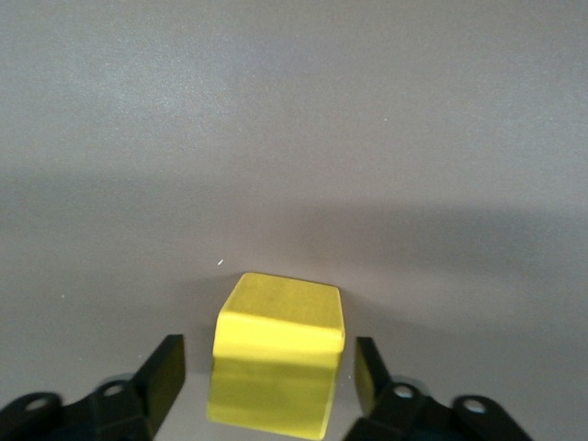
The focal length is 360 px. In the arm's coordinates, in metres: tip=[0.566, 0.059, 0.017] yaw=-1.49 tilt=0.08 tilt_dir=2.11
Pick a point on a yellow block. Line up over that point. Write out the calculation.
Yellow block: at (277, 363)
Going straight down, the gripper lands at: (272, 351)
Gap right in the image ≈ 0.006 m
Gap up in the image ≈ 0.011 m (measured parallel to the ground, though from here the point appears below the landing spot)
Image right, in the arm's axes = (cos(yaw), sin(yaw)) = (cos(-1.49), sin(-1.49)) = (0.081, -0.997)
Image up, in the arm's axes = (-sin(yaw), cos(yaw)) = (0.997, 0.081)
Move = gap right × image right + gap up × image up = 0.006 × (0.081, -0.997) + 0.011 × (0.997, 0.081) = (0.011, -0.005) m
Target = tip + move = (0.566, 0.059) + (0.011, -0.005) = (0.577, 0.054) m
Length of the move = √(0.011² + (-0.005)²) = 0.012 m
Already lined up (within 0.02 m)? 0.012 < 0.02, so yes
